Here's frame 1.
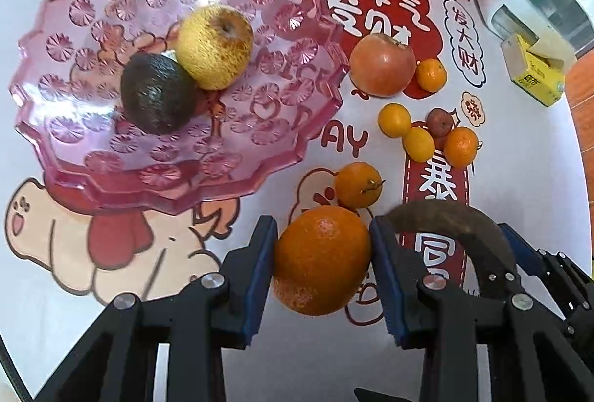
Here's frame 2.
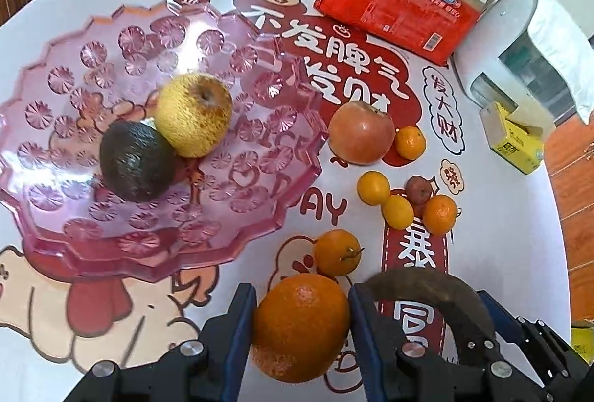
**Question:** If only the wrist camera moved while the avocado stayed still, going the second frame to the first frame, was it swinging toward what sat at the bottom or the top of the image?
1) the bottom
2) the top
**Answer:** 1)

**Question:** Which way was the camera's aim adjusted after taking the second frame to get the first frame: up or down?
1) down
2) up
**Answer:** 1)

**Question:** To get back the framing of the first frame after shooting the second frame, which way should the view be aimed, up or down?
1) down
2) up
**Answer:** 1)

